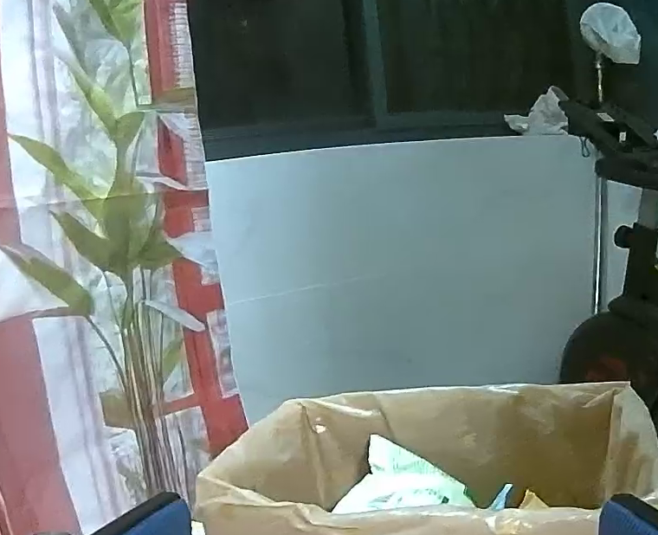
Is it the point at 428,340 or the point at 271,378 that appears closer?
the point at 271,378

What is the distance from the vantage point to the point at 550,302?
168.2cm

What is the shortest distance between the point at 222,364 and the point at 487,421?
24.48 inches

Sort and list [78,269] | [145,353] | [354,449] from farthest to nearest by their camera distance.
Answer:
[145,353], [78,269], [354,449]

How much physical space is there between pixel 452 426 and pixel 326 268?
91.9cm

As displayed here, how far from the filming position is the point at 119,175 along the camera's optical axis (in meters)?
0.868

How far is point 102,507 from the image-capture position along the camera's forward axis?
0.803 metres

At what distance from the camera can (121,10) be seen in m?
0.871

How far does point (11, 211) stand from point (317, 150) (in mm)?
820

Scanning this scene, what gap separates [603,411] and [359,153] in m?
1.065

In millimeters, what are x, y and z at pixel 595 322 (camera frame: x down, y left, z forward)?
(125, -645, 1475)

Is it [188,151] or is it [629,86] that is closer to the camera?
[188,151]

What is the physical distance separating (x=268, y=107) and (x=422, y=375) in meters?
0.745

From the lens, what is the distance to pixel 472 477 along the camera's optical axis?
515mm

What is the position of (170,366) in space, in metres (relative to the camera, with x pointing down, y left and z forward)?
(0.144, 0.239, 0.941)

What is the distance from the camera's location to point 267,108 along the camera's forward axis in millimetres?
1529

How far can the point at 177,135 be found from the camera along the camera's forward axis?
0.981 metres

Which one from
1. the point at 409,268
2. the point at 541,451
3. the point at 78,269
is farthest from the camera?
the point at 409,268

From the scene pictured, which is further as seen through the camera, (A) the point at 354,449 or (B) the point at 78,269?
(B) the point at 78,269

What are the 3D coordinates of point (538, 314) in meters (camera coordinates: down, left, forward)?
(0.121, -0.558, 1.665)

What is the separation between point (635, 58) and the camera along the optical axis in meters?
1.621

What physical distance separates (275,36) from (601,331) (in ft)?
3.529

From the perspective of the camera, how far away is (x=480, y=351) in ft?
5.232
